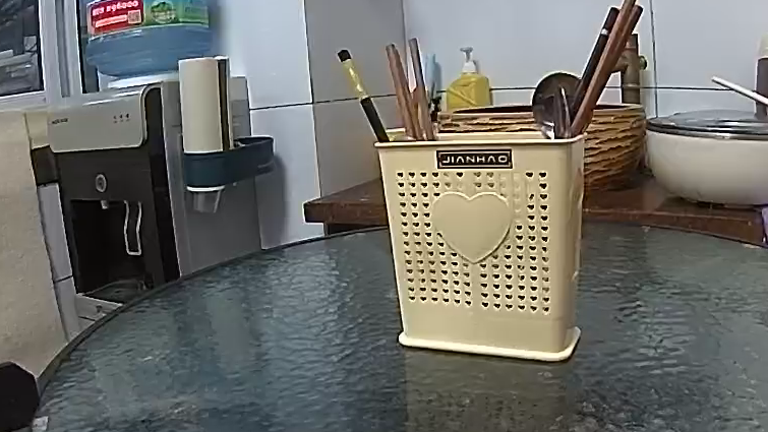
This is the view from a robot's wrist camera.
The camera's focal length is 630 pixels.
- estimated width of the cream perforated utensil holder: 5.3 inches
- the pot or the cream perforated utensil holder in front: The cream perforated utensil holder
